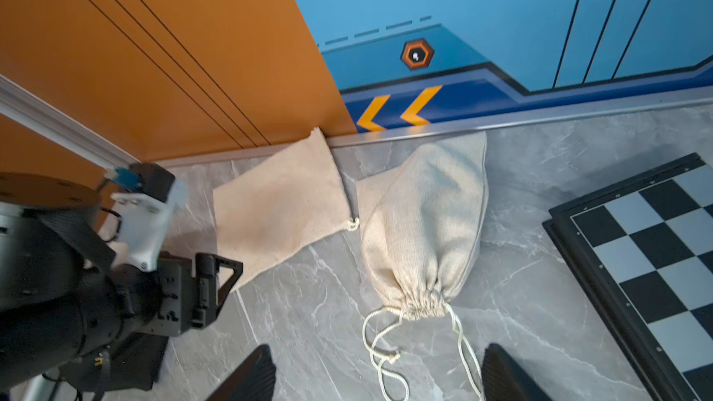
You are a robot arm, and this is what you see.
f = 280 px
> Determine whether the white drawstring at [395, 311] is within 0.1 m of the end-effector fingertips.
No
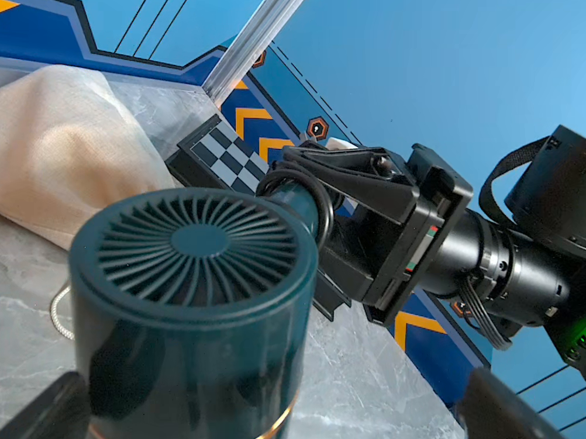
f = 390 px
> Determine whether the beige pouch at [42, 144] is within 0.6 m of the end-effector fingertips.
Yes
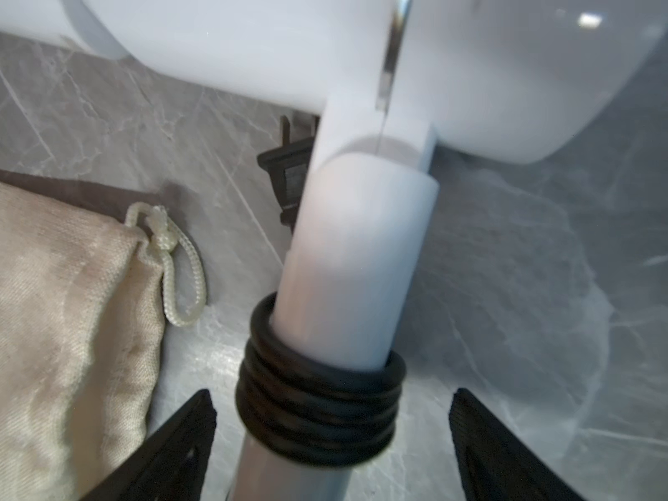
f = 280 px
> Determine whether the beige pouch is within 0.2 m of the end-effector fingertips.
Yes
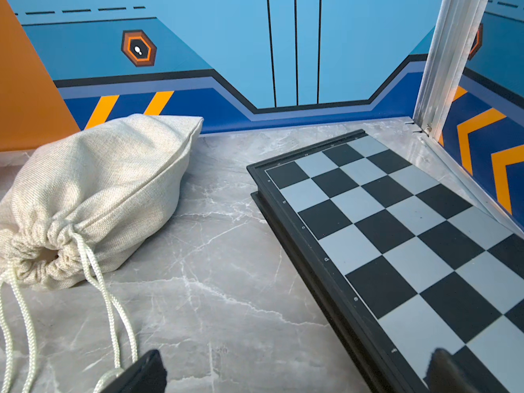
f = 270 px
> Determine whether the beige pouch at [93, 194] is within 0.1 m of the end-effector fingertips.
No
